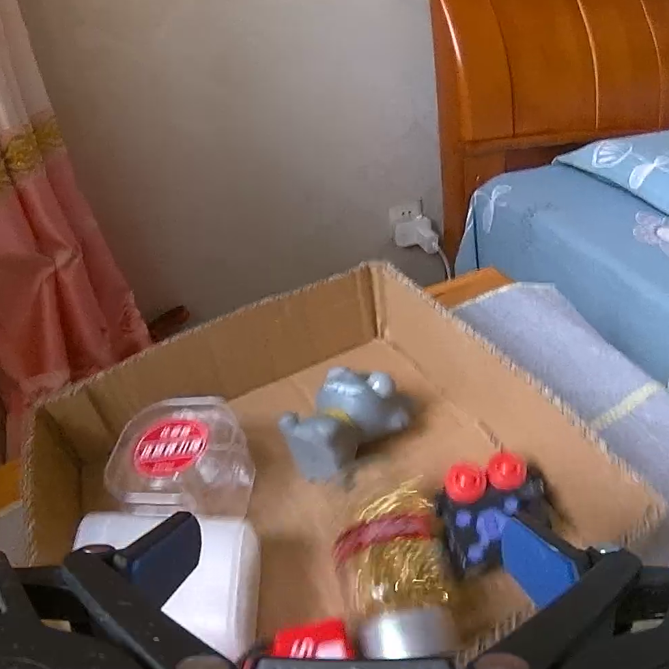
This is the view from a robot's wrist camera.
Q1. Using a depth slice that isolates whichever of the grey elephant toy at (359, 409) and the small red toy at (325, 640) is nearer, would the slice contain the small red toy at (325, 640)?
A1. Yes

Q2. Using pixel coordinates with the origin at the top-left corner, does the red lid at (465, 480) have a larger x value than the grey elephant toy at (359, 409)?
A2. Yes

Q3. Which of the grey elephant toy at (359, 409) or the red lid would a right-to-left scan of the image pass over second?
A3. The grey elephant toy

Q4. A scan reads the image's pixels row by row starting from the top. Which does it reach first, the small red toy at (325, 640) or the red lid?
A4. The red lid

